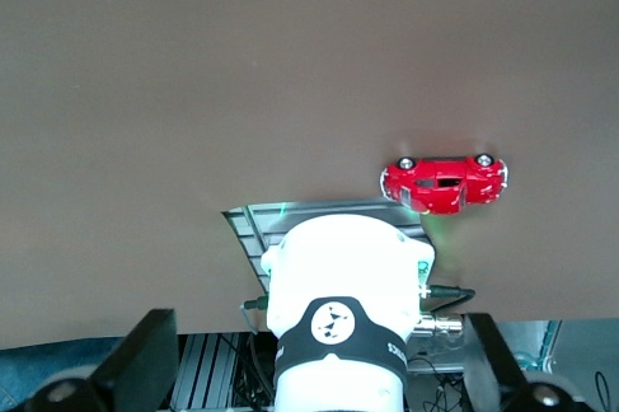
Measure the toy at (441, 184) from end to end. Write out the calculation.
Real span ≈ 11.2 cm
Opposite edges: (382, 187), (506, 182)
Apparent span = √((506 − 382)² + (187 − 182)²) = 124 px
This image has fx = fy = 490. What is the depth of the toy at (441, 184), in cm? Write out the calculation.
Depth = focal length × real span ÷ apparent span = 490 × 11.2 ÷ 124 = 44.3 cm
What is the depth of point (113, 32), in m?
0.364
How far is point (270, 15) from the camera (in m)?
0.354
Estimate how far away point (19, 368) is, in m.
0.773
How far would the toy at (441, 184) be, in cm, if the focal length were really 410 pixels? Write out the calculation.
Depth = focal length × real span ÷ apparent span = 410 × 11.2 ÷ 124 = 37.0 cm
